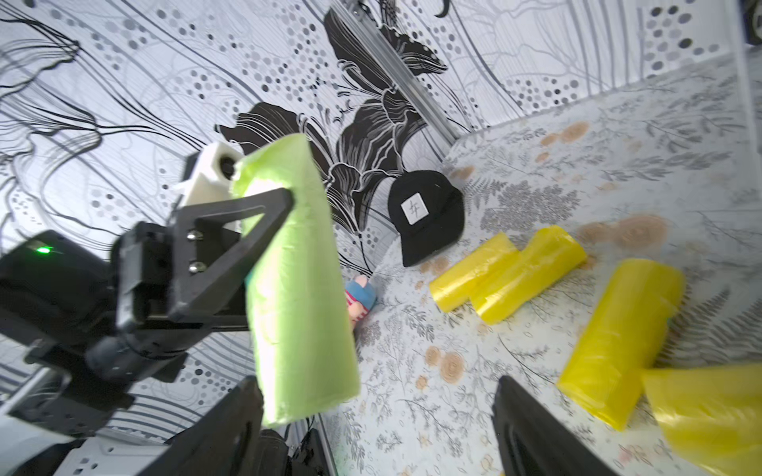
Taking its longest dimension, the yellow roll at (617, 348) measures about 13.3 centimeters.
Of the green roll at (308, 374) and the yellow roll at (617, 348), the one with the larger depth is the yellow roll.
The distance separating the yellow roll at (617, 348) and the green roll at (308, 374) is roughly 25.0 centimeters.
